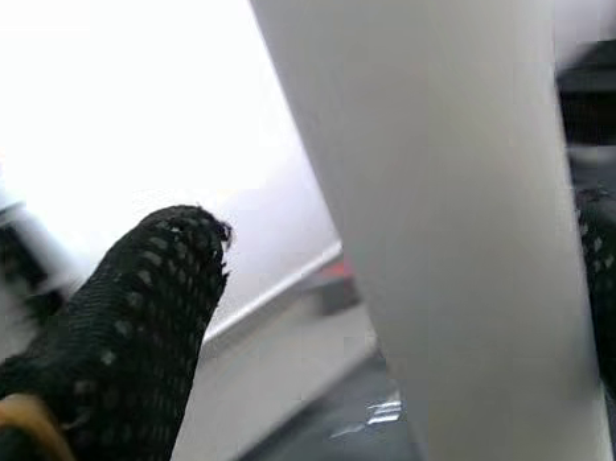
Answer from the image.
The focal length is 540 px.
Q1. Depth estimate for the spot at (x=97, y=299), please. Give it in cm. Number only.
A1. 6.7

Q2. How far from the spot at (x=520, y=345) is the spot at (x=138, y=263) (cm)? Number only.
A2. 4.8

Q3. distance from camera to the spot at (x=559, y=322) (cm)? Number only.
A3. 6.0

